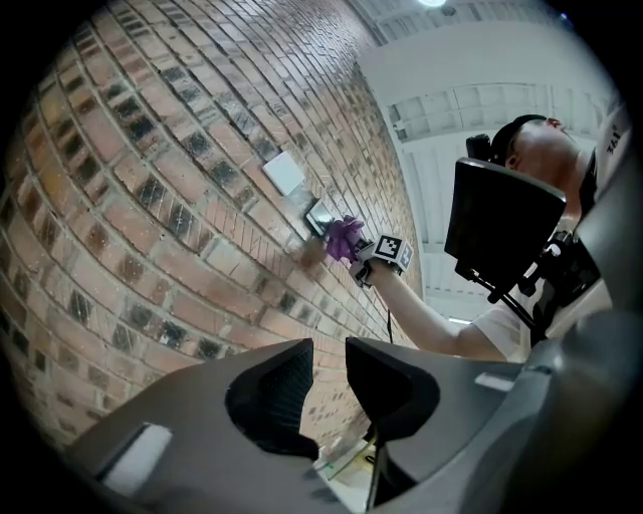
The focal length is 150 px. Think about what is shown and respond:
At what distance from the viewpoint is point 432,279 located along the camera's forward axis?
2.387 m

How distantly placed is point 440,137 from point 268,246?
1521 mm

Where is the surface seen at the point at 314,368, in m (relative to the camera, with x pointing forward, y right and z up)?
(0.478, -0.029, -0.406)

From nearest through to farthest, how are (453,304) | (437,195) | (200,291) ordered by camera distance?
1. (200,291)
2. (437,195)
3. (453,304)

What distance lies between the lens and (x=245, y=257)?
0.301m

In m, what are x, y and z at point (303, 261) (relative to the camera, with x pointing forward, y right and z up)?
(0.417, -0.053, -0.011)

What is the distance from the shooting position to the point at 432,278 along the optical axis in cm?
236.6

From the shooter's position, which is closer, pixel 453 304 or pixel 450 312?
pixel 453 304

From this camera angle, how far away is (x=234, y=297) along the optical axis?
0.941ft

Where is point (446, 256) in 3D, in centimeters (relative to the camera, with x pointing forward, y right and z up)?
(187.5, 182.0, 1.4)

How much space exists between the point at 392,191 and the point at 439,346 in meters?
0.919

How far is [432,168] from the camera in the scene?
1193 mm

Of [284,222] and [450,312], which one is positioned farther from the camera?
[450,312]

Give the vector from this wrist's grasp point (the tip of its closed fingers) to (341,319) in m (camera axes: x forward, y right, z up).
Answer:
(0.456, 0.063, -0.191)

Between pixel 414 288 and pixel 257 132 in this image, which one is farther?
pixel 414 288

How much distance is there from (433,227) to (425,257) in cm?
59.4

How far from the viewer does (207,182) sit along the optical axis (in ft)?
0.755

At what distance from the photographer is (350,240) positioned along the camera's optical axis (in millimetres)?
436

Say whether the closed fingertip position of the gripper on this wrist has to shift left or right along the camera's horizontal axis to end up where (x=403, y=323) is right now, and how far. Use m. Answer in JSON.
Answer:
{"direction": "right", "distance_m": 0.180}

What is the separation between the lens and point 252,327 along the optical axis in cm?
31.6

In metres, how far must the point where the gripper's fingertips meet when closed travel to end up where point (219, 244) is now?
0.269

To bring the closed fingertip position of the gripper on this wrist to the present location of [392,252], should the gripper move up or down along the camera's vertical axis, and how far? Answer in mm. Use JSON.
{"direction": "up", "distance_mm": 65}

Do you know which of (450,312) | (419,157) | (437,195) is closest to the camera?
(419,157)

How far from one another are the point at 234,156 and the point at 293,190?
0.540 ft

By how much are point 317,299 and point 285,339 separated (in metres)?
0.154

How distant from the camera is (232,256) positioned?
0.281 metres

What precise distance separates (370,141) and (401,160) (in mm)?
601
